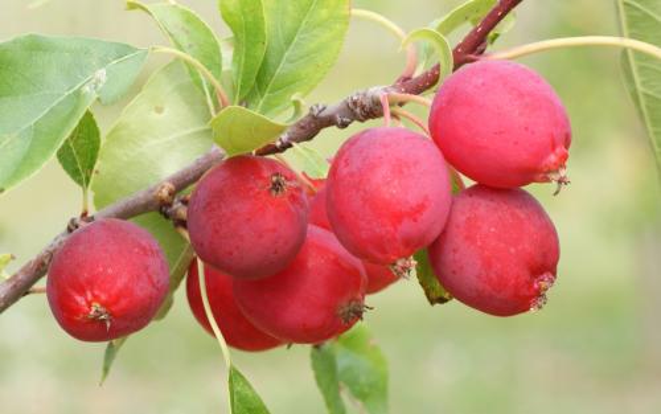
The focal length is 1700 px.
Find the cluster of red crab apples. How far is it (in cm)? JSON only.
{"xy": [345, 224], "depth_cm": 38.6}
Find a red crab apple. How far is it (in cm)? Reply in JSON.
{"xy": [388, 195], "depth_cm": 38.3}
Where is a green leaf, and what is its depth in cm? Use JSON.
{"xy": [155, 150], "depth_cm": 46.5}
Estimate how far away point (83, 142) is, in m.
0.46
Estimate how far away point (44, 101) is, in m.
0.40
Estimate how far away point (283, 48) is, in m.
0.45
